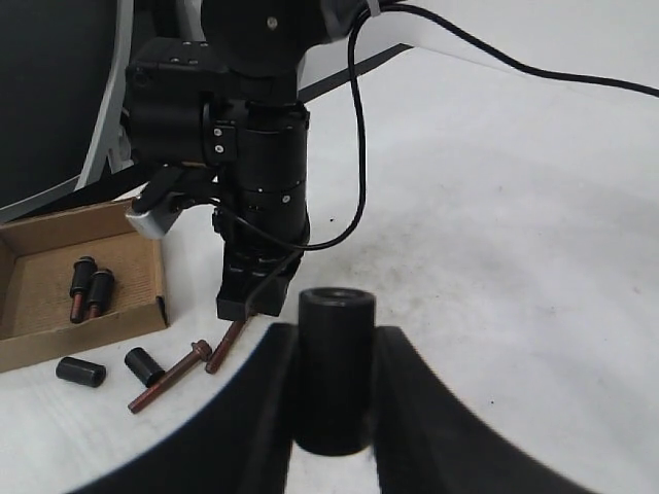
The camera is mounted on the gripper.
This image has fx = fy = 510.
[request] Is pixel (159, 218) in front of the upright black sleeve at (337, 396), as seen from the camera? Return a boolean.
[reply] False
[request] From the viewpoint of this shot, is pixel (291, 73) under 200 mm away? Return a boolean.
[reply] False
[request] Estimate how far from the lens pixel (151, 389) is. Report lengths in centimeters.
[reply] Around 39.8 cm.
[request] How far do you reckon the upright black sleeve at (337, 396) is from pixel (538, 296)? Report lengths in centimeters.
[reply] The distance is about 41.0 cm.
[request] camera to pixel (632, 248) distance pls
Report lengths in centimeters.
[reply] That's 51.6 cm.
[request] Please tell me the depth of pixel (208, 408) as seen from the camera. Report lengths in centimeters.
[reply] It's roughly 8.0 cm from the lens.
